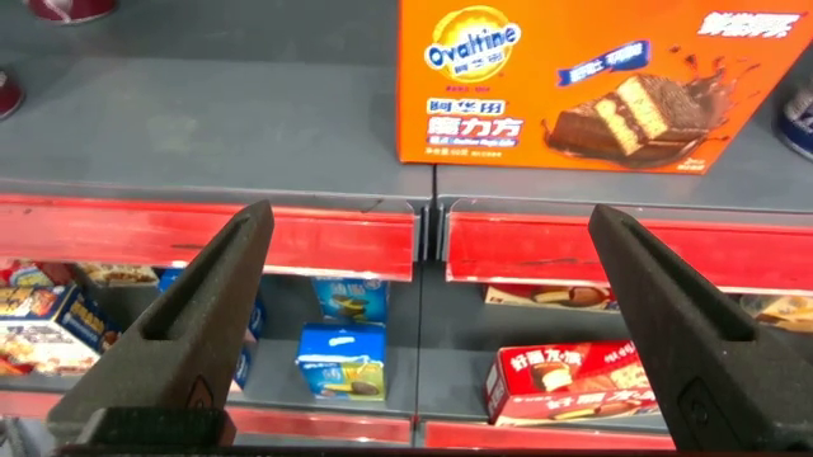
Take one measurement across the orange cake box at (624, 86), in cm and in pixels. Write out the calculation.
Actual size ≈ 17.3 cm
Edges: (399, 86), (772, 86)
Apparent size = 772 - 399 = 373 px
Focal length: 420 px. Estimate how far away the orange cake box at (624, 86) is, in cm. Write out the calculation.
Depth = focal length · actual size / apparent size = 420 · 17.3 / 373 = 19.5 cm
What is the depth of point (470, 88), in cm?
20.0
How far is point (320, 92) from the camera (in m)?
0.288
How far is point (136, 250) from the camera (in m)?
0.242
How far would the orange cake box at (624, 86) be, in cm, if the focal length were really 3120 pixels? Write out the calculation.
Depth = focal length · actual size / apparent size = 3120 · 17.3 / 373 = 144.7 cm
